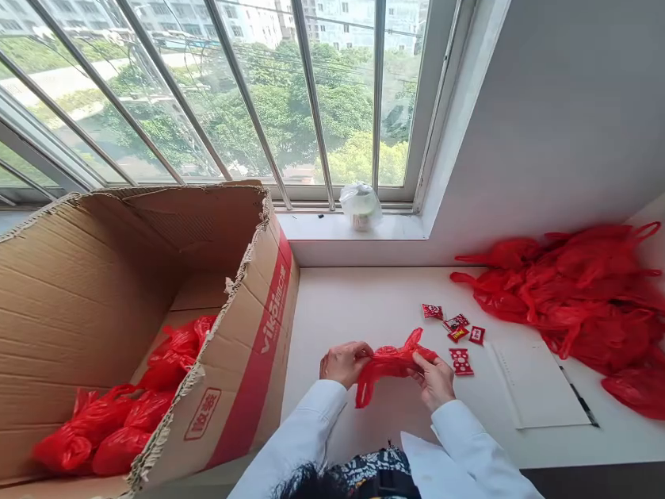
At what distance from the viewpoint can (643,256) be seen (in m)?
0.461

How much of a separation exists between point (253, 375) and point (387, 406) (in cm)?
40.3

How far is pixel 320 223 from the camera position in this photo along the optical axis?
76.9 cm

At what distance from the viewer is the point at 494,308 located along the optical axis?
1.953 ft

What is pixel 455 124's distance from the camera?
0.489 metres

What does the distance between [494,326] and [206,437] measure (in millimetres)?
637

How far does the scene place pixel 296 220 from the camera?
791 millimetres

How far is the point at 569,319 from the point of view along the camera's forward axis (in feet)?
1.696

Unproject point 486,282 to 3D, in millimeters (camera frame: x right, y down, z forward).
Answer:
(423, 122, 619)

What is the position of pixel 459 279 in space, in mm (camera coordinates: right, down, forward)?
(387, 121, 705)

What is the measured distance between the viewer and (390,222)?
75.0 cm

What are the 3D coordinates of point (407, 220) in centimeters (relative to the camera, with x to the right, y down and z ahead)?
(22.9, -11.8, 74.0)

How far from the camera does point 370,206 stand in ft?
2.113

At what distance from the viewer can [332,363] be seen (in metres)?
0.398
